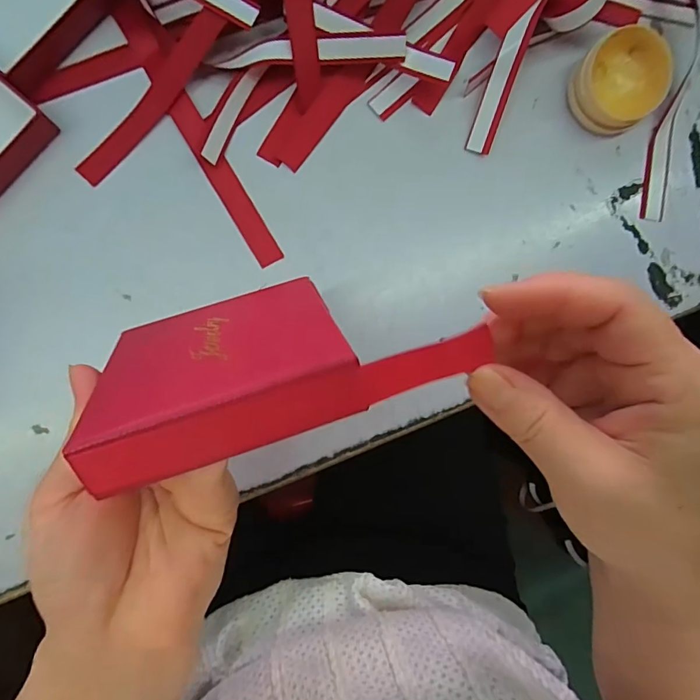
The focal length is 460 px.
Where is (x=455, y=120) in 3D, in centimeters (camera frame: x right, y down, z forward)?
(6.7, -14.6, 29.1)

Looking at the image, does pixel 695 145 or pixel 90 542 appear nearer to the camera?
pixel 90 542

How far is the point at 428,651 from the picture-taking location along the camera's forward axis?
0.236m

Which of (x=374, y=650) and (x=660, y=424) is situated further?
(x=374, y=650)

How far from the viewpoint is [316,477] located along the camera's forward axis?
48.0 cm

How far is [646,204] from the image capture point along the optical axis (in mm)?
302

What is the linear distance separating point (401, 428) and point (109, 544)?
17.3cm

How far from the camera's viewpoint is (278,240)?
0.922 ft

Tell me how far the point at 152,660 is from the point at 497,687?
0.154 meters

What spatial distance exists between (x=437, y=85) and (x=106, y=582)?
1.027 ft

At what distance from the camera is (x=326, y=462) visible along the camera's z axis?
11.07 inches

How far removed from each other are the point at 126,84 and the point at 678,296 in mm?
371

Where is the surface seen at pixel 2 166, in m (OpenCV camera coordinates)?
(-0.189, -0.099, 0.248)

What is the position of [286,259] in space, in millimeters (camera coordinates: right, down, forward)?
(-39, -56, 281)

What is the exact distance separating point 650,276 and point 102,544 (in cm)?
34.0

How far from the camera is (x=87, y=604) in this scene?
0.500 feet

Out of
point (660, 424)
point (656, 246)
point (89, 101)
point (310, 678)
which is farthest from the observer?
point (656, 246)

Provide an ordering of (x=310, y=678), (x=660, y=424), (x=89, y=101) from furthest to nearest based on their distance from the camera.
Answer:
1. (x=89, y=101)
2. (x=310, y=678)
3. (x=660, y=424)

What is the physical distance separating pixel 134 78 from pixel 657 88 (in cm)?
31.8

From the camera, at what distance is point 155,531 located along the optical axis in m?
0.169

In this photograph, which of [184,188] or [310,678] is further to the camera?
[184,188]

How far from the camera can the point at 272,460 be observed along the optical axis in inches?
10.85

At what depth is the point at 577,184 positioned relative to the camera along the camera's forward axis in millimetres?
299
